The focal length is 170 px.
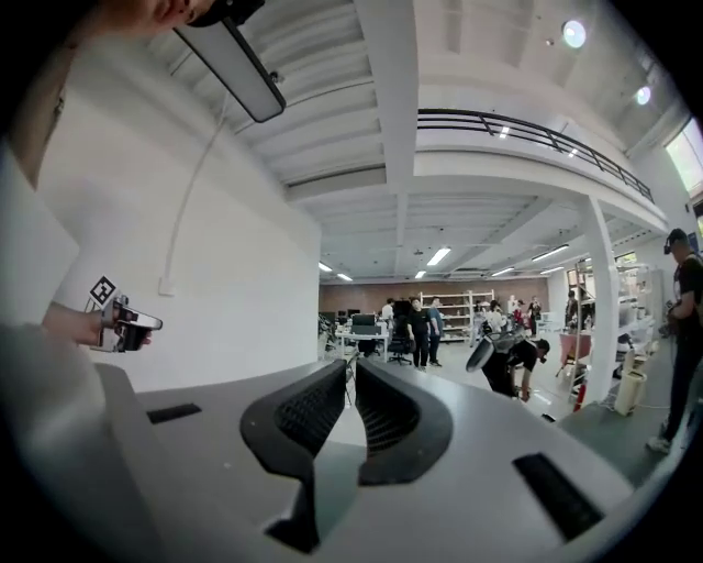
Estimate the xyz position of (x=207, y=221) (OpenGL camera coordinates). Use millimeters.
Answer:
(-963, 391, -871)

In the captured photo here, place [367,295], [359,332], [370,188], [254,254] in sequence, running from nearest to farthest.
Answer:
[254,254] → [370,188] → [359,332] → [367,295]

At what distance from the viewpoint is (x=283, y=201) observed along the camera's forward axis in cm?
172.3

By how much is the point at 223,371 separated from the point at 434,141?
8.462ft

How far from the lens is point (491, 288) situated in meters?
4.515

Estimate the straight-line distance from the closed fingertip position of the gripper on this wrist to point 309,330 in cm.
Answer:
228.9

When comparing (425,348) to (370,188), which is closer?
(370,188)

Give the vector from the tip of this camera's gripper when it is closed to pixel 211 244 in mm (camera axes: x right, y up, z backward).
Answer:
(-939, 293, -813)

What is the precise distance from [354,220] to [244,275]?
6.319 feet

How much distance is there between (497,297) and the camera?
14.659 feet

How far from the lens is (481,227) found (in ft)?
8.371

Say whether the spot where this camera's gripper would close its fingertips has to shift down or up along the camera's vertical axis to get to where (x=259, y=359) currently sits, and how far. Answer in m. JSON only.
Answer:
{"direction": "down", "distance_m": 0.653}

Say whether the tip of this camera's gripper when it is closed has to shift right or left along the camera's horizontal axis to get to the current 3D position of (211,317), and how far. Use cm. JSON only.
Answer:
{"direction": "left", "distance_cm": 92.2}

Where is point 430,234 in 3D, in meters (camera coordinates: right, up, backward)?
(1.556, 0.894, -3.036)

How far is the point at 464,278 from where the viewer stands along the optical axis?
15.389 feet

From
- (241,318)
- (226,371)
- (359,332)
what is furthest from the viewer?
(359,332)

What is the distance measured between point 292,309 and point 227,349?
917 millimetres

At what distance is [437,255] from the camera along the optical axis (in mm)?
3069

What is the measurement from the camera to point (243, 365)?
1109 mm

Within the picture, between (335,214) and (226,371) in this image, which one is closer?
(226,371)

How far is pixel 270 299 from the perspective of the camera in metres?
1.516

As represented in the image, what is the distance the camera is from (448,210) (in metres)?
2.197

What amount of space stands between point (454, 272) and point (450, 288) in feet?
1.836

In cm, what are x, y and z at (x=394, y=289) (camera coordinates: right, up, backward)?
(139.0, -30.7, -516.5)

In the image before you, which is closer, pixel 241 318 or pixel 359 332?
pixel 241 318

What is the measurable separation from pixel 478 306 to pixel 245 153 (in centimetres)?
650.3

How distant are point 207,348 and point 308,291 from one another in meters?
1.475
